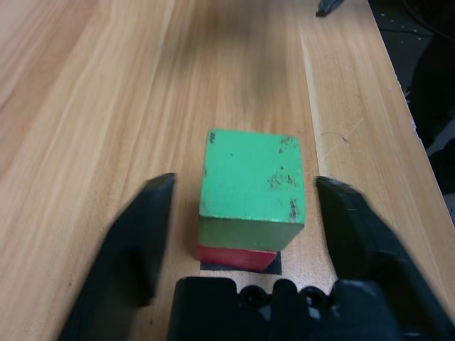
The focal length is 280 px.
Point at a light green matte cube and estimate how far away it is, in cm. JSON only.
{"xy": [252, 205], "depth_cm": 10.4}
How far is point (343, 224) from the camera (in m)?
0.10
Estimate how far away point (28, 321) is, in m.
0.15
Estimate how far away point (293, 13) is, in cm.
31.9
